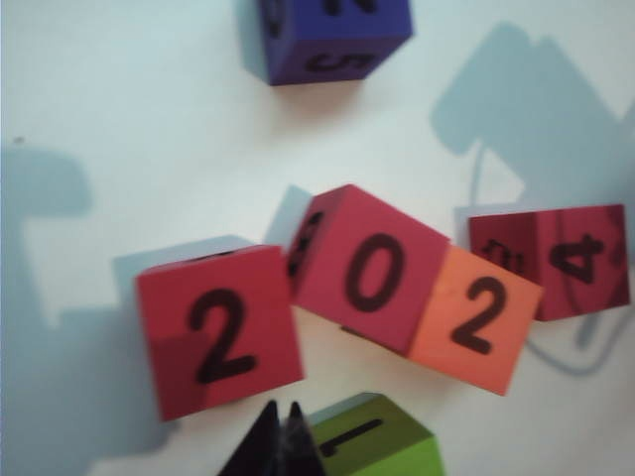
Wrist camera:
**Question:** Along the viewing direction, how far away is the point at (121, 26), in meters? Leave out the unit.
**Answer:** 0.194

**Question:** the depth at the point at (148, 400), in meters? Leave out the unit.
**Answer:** 0.196

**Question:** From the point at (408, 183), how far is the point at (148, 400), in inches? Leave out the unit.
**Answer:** 6.3

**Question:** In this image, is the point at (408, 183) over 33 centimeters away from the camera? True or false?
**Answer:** false

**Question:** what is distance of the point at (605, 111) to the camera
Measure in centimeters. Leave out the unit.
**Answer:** 27.8

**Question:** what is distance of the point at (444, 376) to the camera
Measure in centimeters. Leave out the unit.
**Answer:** 24.1

